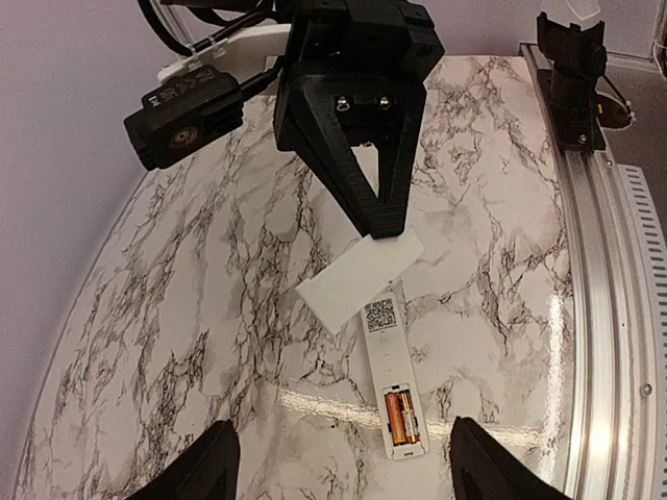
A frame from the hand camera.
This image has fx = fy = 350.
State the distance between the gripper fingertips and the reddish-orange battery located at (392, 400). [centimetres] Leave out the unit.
19.5
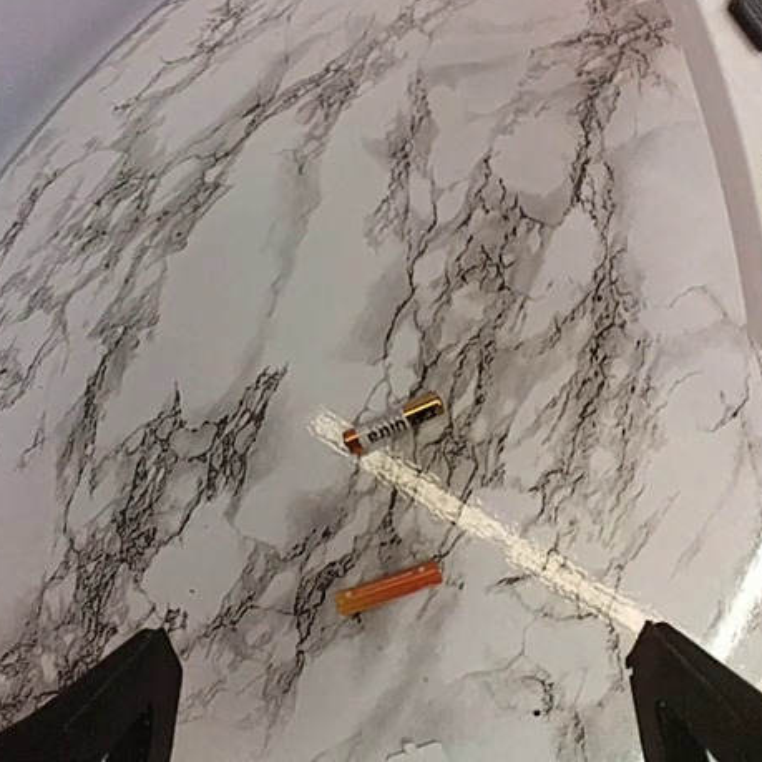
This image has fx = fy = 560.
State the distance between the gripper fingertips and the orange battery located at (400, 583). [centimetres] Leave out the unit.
11.9
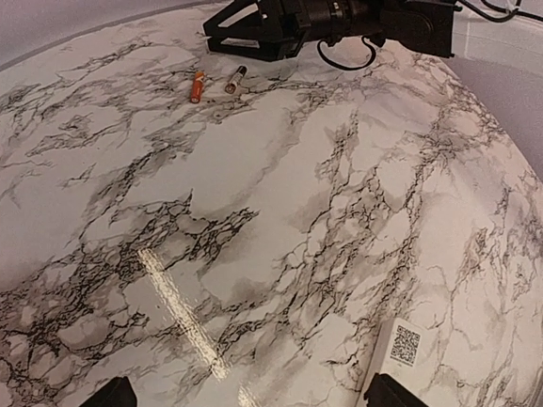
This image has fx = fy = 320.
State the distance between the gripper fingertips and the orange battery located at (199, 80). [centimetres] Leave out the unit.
30.0
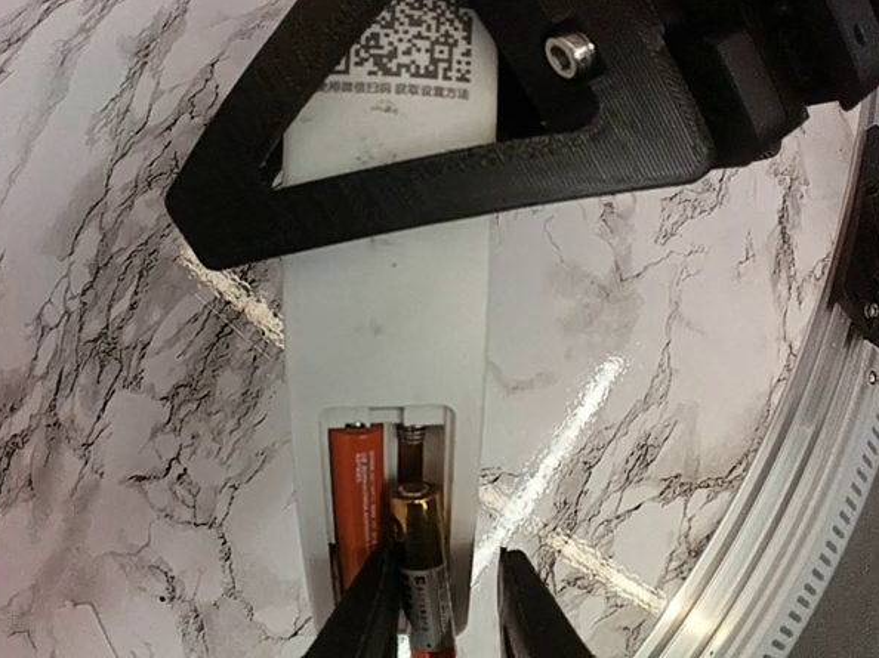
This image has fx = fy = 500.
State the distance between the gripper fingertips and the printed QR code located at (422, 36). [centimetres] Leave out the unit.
10.0
